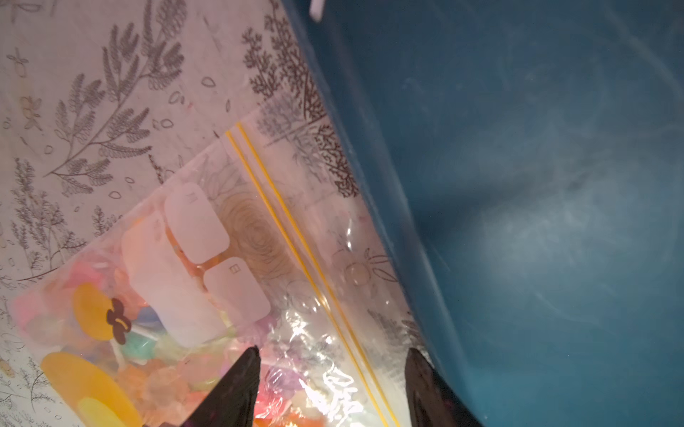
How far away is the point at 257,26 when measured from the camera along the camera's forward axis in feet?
0.241

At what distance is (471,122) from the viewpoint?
65 mm

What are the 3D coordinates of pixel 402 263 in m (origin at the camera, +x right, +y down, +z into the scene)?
(0.024, 0.014, 0.084)

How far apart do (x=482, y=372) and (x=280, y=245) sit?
0.303 feet

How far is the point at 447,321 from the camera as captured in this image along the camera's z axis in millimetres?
89

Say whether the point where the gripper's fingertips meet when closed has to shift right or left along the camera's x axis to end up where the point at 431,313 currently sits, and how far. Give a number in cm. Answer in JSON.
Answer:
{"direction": "right", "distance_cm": 3.6}

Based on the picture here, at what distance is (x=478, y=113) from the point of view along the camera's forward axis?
6.4 cm

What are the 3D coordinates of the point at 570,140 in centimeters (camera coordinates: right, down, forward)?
(6.2, -2.0, 6.3)

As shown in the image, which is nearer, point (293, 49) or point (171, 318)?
point (293, 49)

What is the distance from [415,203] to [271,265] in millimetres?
61

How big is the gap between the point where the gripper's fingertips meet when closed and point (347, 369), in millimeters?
22

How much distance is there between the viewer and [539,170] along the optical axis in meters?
0.066

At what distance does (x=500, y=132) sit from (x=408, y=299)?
0.058 metres

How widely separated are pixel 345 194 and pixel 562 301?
0.078 metres

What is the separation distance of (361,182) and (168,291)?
10.9 cm

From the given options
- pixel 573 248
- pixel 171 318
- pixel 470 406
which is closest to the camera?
pixel 573 248

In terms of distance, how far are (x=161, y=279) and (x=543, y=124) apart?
15.9 centimetres

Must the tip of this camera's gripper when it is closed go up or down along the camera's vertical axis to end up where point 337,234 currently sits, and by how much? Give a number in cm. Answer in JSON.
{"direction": "up", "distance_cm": 4.6}

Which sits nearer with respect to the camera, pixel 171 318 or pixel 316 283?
pixel 316 283

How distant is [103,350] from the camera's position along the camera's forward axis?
14.8cm

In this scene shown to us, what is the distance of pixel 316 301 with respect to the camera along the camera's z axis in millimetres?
101

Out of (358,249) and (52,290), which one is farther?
(52,290)

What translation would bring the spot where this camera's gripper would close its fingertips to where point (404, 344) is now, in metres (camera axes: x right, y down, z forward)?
(0.029, -0.003, 0.003)

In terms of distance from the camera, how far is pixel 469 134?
0.218 feet

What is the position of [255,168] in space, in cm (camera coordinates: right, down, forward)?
(-2.9, -1.8, 8.8)

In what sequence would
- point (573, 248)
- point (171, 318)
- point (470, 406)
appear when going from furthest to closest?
1. point (171, 318)
2. point (470, 406)
3. point (573, 248)

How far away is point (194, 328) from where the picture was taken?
0.121 m
